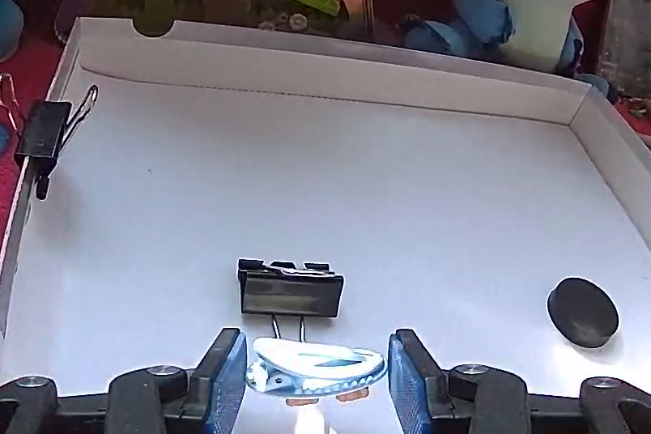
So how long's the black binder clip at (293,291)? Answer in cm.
3.4 centimeters.
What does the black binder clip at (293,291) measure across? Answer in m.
0.018 meters.
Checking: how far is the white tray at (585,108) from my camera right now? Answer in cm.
35.0 centimeters.
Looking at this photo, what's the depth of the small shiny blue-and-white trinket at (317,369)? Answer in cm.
14.7 centimeters.
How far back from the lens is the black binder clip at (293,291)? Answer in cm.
19.8 centimeters.
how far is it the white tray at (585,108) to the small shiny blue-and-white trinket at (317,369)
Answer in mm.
279 millimeters.
